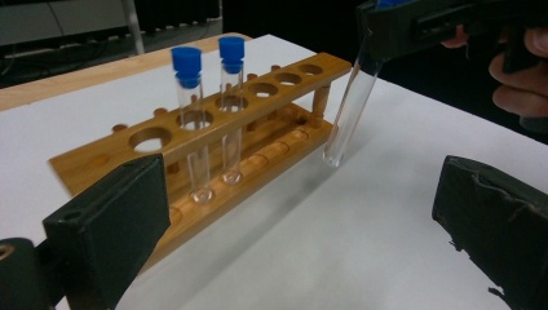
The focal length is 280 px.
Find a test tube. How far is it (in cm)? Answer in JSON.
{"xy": [188, 54], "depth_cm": 14.9}
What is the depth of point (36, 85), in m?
0.376
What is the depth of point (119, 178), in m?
0.068
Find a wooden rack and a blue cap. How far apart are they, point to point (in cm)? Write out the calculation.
Wooden rack: pixel (286, 131), depth: about 29.2 cm
Blue cap: pixel (230, 43), depth: about 16.8 cm
Offset across the image: about 5.7 cm
Depth offset = 29.2 - 16.8 = 12.4 cm
Total distance = sqrt(offset across the image^2 + depth offset^2) = sqrt(5.7^2 + 12.4^2) = 13.6 cm
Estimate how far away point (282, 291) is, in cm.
18.4
